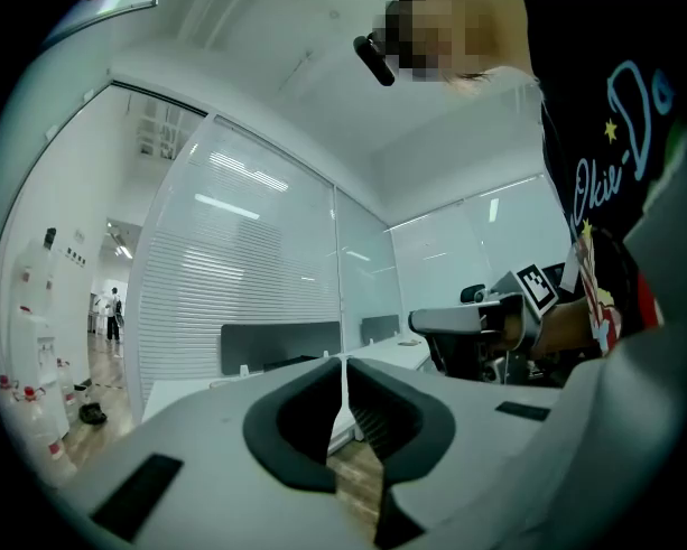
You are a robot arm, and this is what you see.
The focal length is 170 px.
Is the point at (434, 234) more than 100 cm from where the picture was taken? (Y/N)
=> Y
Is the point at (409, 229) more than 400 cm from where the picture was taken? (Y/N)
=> N
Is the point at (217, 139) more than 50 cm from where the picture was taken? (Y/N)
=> Y
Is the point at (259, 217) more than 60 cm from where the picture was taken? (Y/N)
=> Y
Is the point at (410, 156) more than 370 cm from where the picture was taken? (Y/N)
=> N
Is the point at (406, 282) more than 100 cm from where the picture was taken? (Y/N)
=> Y
